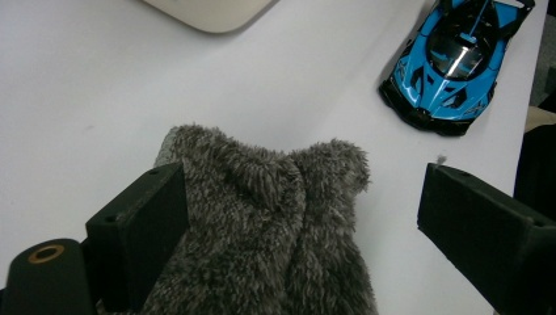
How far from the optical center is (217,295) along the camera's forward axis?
105 mm

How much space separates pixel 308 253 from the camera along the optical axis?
0.119 meters

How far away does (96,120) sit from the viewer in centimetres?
18.3

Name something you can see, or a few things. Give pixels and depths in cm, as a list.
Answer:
- car [453,59]: 20.0 cm
- cloth [276,222]: 12.9 cm

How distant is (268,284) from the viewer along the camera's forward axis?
0.109 m

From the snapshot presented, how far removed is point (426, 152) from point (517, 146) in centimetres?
7.2

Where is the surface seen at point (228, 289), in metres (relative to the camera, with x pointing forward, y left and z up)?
(0.106, 0.018, -0.049)

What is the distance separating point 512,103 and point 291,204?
0.208 m

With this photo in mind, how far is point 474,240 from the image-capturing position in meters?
0.075

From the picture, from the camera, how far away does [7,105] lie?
0.597ft

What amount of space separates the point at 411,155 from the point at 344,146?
0.249ft

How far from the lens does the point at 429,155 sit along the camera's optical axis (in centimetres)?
19.3

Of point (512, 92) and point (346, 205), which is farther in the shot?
point (512, 92)

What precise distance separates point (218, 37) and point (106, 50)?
0.271 ft

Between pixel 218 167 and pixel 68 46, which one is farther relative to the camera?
pixel 68 46

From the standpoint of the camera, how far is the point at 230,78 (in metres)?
0.207

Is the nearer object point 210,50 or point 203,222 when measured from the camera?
point 203,222

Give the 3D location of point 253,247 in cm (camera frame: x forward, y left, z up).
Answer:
(12.0, 1.0, -3.8)
